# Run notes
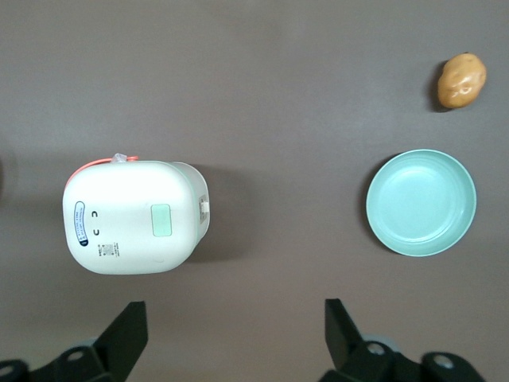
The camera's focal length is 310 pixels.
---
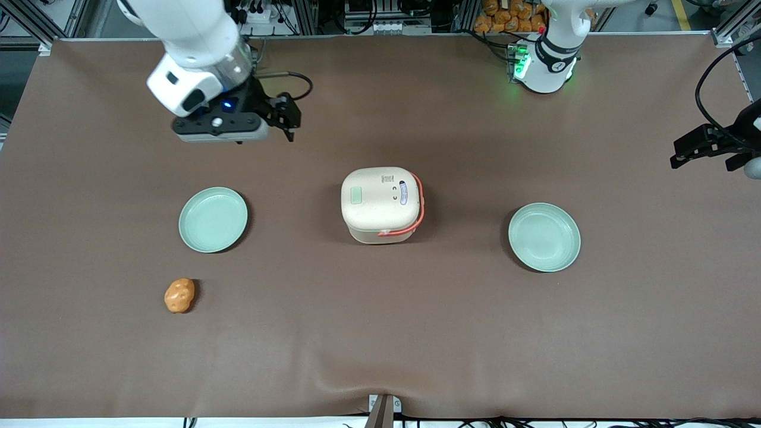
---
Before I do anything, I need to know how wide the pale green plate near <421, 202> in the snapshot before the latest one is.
approximately 19.9 centimeters
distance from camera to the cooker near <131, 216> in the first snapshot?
approximately 41.7 centimeters
